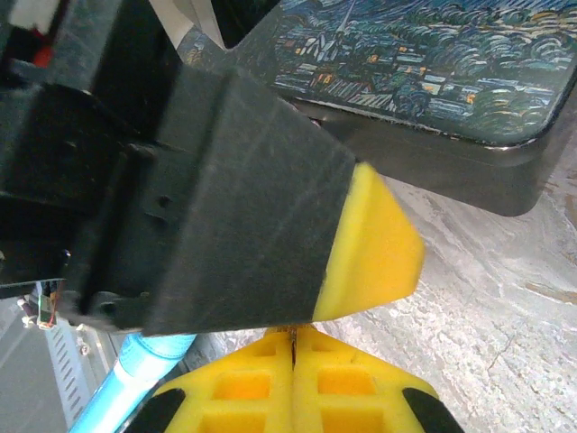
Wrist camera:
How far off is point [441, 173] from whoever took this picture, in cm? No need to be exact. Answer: 17
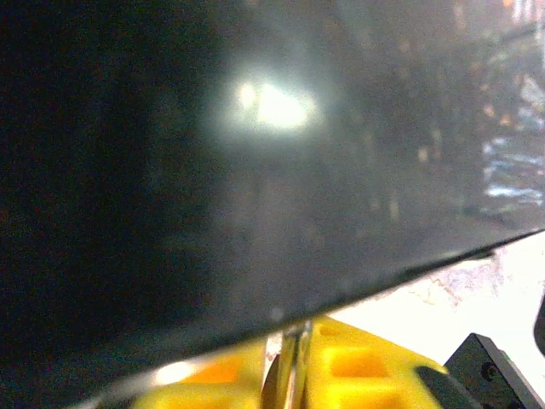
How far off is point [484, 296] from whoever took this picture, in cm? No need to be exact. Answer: 29
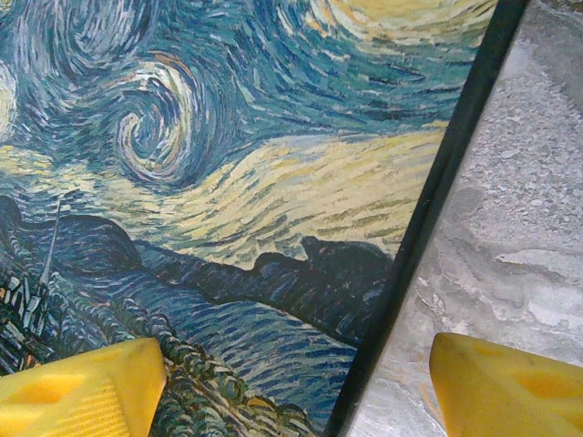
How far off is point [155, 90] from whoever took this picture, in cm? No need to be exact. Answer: 9
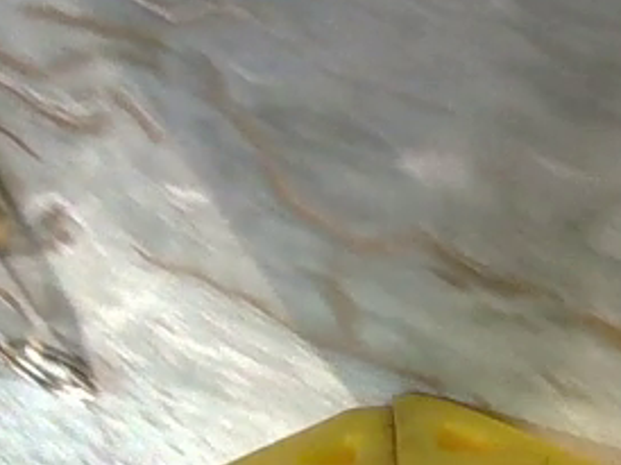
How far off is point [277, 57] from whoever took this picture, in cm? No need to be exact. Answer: 8
